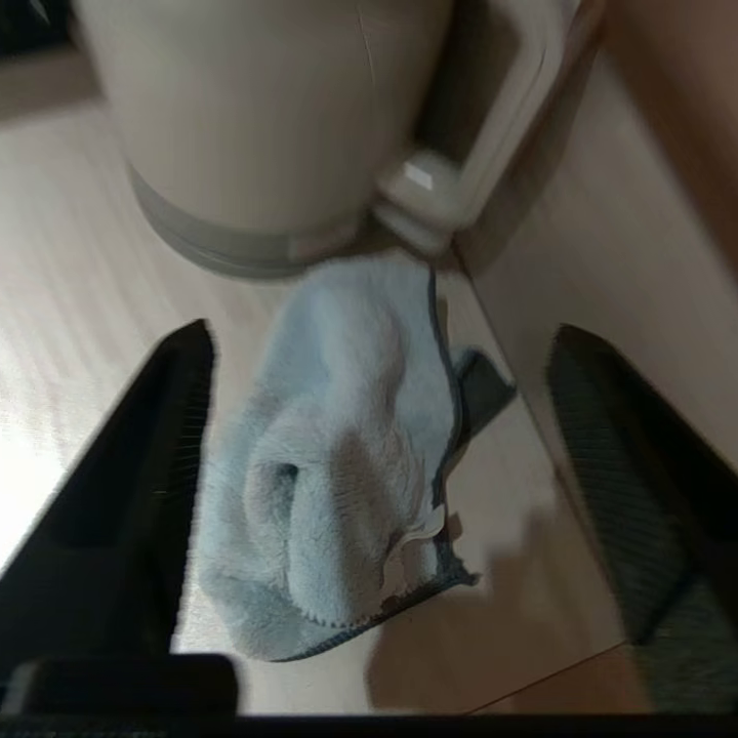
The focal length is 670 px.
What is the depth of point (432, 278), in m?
0.328
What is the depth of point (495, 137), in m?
0.239
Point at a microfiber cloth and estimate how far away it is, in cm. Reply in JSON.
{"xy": [323, 551], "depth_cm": 26.1}
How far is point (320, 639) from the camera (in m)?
0.292
